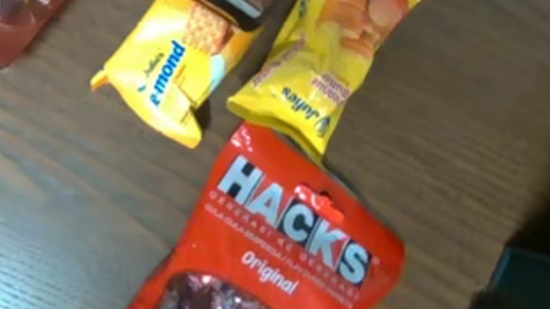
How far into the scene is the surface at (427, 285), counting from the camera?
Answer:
33.7 centimeters
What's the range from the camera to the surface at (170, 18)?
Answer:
28.0 centimeters
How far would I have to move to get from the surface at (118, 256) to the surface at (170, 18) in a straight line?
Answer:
12.7 centimeters
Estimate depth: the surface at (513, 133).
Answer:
34.7 centimeters
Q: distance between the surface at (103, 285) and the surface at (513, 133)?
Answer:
24.4 centimeters
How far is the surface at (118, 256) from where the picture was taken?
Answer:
29.8 centimeters
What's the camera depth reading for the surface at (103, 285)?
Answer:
29.7 centimeters
